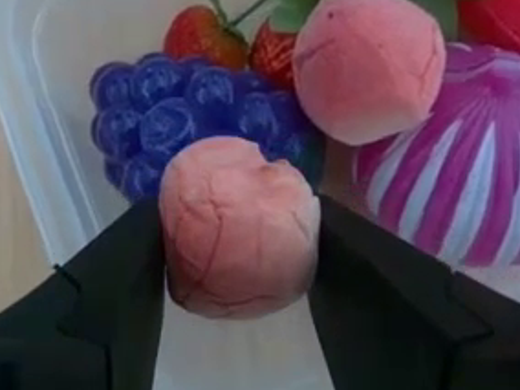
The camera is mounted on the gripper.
Prompt: How wide is the produce near (238, 204), for grasping purposes? Answer in a sentence.
Response: To grasp the produce near (238, 204), the gripper must open about 2.3cm.

Prompt: Tell me how far into the scene the striped magenta fruit near (484, 185) sits, measured from the camera. Answer in a sentence.
Response: The depth at the striped magenta fruit near (484, 185) is 11.6cm.

Prompt: Depth reading at the produce near (238, 204)? Answer in a sentence.
Response: The picture puts the produce near (238, 204) at a depth of 8.7cm.

Prompt: What is the direct line distance between the striped magenta fruit near (484, 185) and the produce near (238, 204)? Answer in a sentence.
Response: The striped magenta fruit near (484, 185) and the produce near (238, 204) are 5.9cm apart.

